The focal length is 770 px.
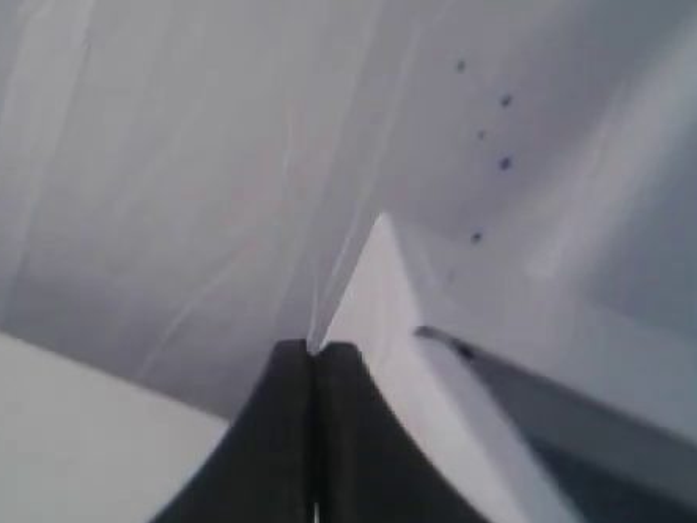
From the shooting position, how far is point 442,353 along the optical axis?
357 mm

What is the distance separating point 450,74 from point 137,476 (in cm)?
41.9

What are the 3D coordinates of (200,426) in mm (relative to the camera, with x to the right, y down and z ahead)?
(-137, 151, 727)

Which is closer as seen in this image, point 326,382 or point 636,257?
point 326,382

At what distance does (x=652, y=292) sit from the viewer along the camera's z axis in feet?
2.377

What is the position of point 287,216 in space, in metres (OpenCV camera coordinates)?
(-0.056, -0.041, 0.701)

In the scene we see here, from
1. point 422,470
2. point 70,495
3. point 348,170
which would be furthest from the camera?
point 348,170

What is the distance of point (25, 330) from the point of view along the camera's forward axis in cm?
72.8

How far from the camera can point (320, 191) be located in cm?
69.5

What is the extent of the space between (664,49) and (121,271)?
20.32 inches

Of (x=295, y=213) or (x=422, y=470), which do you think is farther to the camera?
(x=295, y=213)

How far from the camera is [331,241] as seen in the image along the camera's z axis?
708mm

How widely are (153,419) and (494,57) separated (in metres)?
0.438

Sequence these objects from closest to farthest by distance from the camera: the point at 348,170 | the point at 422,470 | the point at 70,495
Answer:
the point at 422,470, the point at 70,495, the point at 348,170

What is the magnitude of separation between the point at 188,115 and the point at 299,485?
0.627 m

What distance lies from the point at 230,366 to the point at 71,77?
30.2cm

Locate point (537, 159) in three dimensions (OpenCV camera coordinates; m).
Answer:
(0.166, -0.090, 0.689)

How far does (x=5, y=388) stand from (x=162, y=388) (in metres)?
0.147

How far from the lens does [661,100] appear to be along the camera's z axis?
67.5 cm

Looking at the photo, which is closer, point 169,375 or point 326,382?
point 326,382

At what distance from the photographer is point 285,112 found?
0.674m

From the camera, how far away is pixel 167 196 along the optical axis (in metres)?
0.694

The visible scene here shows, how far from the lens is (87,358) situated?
73.7 cm
